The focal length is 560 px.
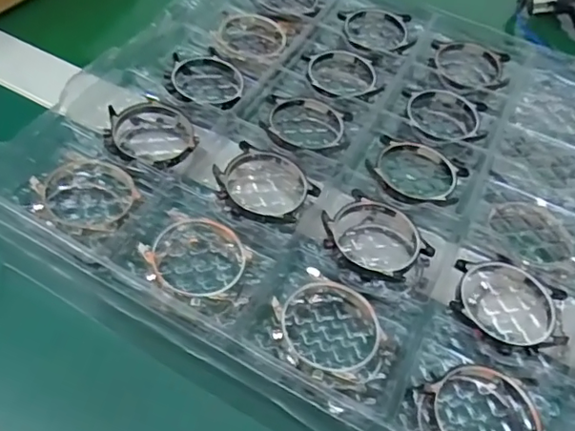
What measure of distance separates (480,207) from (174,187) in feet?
0.563

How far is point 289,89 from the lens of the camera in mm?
373

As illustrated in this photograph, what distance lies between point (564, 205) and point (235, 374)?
21.9cm

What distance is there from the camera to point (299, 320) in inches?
10.37

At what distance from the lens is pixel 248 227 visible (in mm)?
293

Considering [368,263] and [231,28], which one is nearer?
[368,263]

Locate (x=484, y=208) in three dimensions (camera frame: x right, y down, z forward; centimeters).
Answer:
(11.1, -0.4, 32.4)

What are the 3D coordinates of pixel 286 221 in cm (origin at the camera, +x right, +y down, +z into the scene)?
(-0.1, 0.3, 29.6)

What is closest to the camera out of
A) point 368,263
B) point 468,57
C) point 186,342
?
point 186,342

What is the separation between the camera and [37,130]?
30.2cm

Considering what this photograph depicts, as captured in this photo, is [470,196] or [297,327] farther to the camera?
[470,196]

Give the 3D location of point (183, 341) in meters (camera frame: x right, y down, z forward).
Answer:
(-0.047, 0.057, 0.250)

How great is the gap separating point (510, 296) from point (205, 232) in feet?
0.520

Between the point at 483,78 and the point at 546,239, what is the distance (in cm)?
14.7

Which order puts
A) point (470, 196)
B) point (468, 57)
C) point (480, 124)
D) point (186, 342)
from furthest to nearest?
point (468, 57) > point (480, 124) > point (470, 196) > point (186, 342)

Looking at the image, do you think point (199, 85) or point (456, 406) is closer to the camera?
point (456, 406)

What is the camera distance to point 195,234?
0.945ft

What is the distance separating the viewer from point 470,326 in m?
0.271

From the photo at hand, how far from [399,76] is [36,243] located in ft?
0.871

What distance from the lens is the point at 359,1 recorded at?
17.06 inches

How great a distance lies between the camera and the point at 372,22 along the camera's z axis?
0.428 metres

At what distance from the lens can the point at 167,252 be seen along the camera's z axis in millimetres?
277

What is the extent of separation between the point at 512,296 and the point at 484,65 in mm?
197
